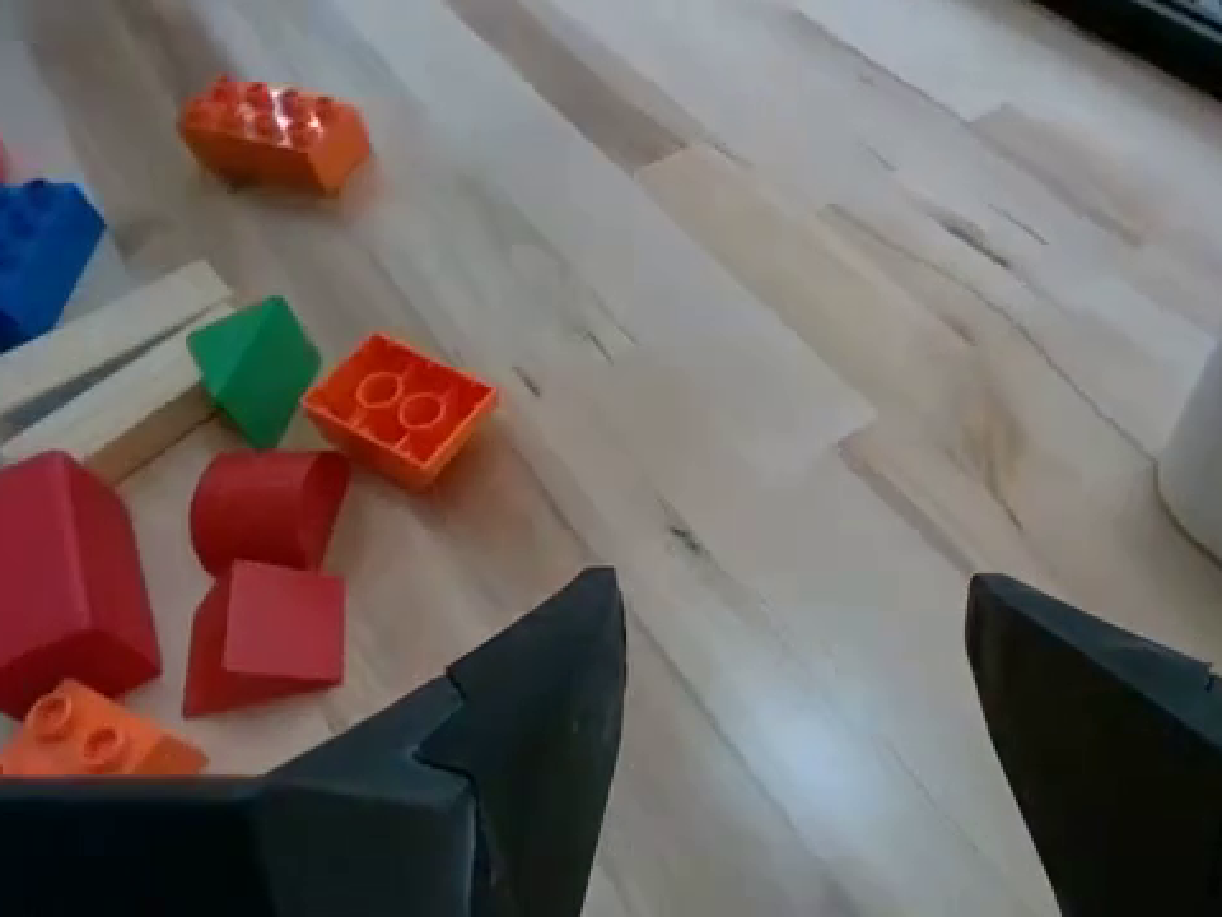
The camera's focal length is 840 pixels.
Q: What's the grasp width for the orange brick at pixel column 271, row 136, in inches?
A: about 1.4 in
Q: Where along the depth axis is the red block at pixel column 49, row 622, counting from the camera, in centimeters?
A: about 19.0 cm
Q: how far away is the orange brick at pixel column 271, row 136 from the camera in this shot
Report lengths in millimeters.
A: about 312 mm
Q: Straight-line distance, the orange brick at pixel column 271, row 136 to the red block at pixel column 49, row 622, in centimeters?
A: about 20.3 cm
